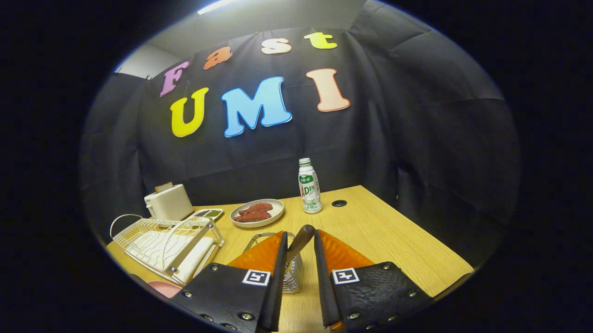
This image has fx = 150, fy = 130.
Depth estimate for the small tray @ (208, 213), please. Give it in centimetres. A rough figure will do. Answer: 52 cm
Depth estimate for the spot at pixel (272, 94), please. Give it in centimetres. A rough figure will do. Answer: 60 cm
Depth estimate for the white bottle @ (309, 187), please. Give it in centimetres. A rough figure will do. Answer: 43 cm
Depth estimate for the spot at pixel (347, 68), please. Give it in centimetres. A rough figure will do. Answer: 58 cm
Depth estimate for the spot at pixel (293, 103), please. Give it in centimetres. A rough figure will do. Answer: 61 cm
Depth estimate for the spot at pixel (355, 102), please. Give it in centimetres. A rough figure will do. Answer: 60 cm
